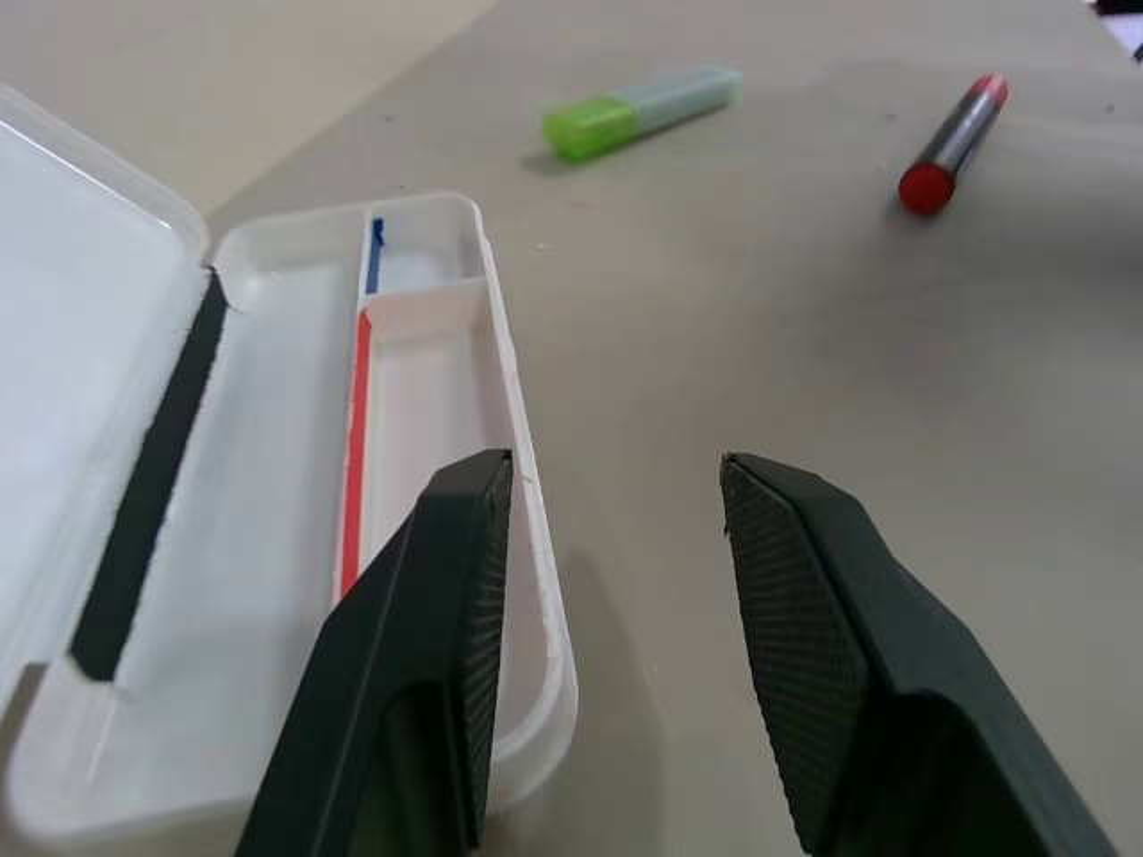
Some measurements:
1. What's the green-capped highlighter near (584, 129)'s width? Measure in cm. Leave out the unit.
2.0
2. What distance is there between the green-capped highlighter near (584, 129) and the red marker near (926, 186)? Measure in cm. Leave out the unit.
12.7
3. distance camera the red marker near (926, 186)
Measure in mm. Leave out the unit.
243
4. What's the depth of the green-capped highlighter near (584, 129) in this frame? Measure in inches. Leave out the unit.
10.8
